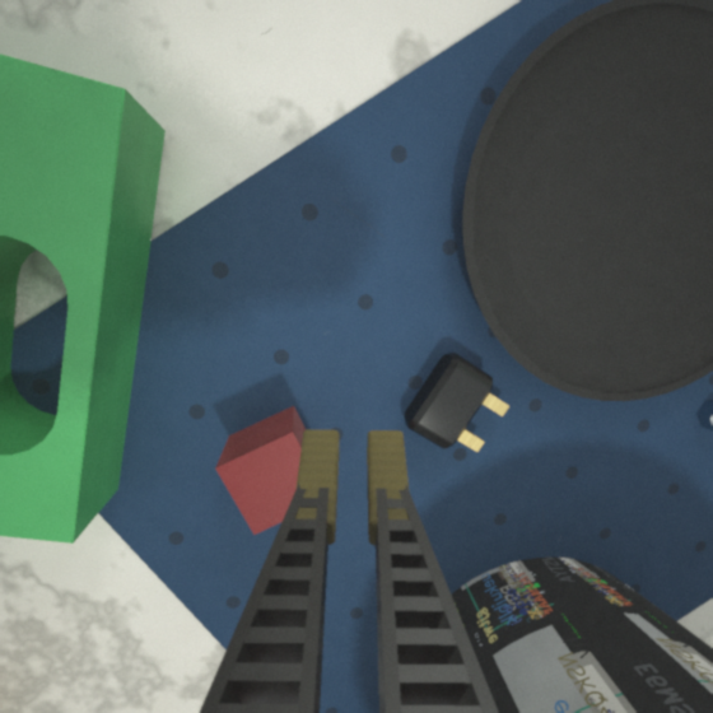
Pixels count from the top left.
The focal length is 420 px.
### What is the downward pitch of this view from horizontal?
76 deg

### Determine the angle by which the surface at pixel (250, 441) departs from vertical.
0 deg

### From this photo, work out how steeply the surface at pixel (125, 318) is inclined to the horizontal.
90 deg

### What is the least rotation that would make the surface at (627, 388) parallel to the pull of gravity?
47 deg

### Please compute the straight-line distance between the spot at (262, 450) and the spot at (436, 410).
3.2 inches

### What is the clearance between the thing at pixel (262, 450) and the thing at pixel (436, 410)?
1.8 inches

